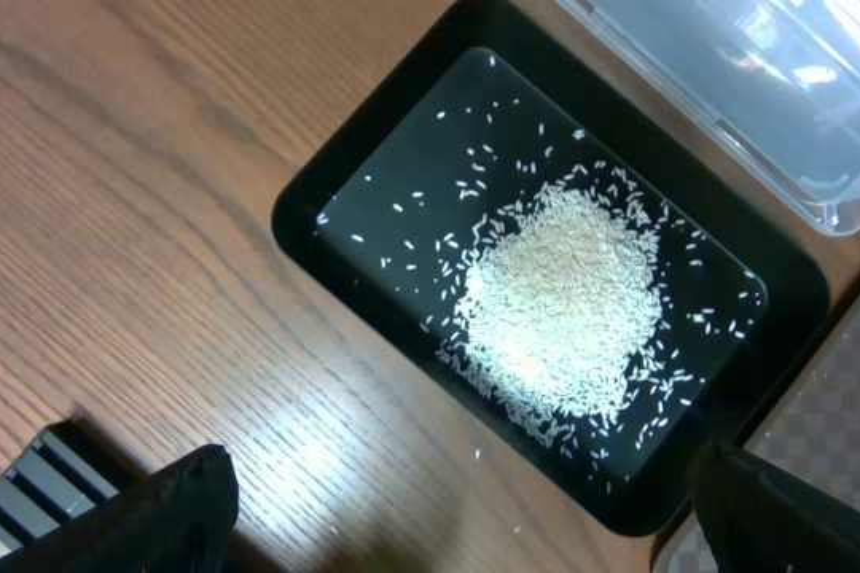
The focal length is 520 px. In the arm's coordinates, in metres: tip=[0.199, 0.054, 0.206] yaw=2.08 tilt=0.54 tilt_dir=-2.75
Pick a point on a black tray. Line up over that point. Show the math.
Black tray: pixel (483, 61)
Spot straight below the gripper: (435, 372)
Offset right in the picture ~ 0.027 m
Offset up in the picture ~ 0.192 m
Picture right, in the arm's axes = (cos(yaw), sin(yaw)) = (cos(2.08), sin(2.08)) = (-0.487, 0.873)
Picture up, in the arm's axes = (-sin(yaw), cos(yaw)) = (-0.873, -0.487)
Move = offset right * picture right + offset up * picture up = 0.027 * (-0.487, 0.873) + 0.192 * (-0.873, -0.487) = (-0.181, -0.070) m
Goal = tip + move = (0.199, 0.054) + (-0.181, -0.070) = (0.018, -0.016) m
Length of the move = sqrt((-0.181)**2 + (-0.070)**2) = 0.194 m
Lined up to begin with (within 0.02 m)? 0.194 >= 0.02, so no
